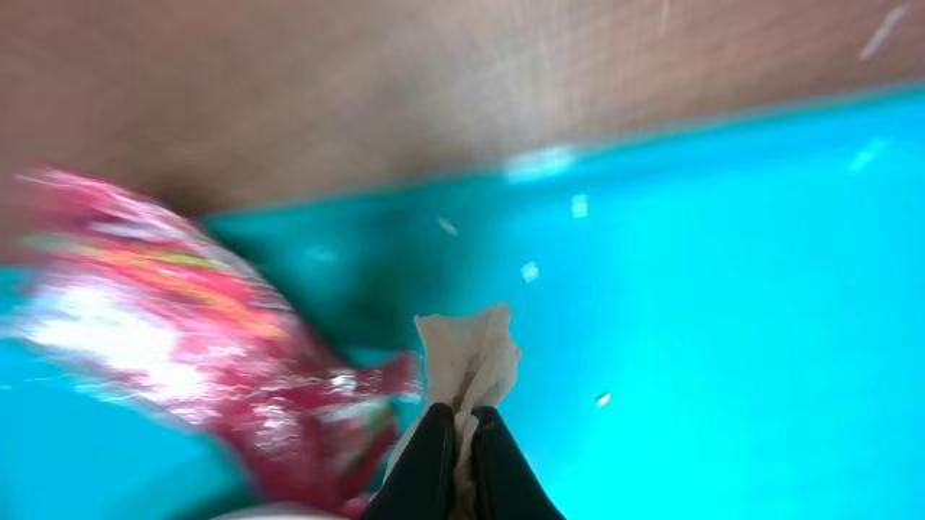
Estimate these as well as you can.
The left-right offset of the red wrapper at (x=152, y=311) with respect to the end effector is 3.8 inches to the left.
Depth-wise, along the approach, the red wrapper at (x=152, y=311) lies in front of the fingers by 2.1 inches.
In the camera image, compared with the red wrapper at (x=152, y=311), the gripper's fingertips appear lower.
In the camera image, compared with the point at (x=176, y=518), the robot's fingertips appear higher.
